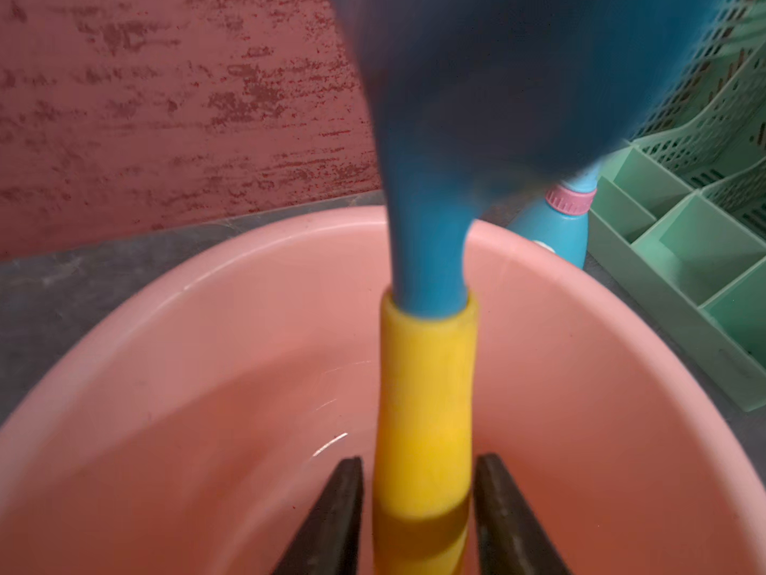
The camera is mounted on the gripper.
Camera distance of the bucket at pixel 149,477 (cm)? No need to be exact. Answer in JSON.
=> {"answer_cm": 13}
aligned with the bucket at pixel 149,477 within 4 centimeters? Answer in JSON.
=> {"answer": false}
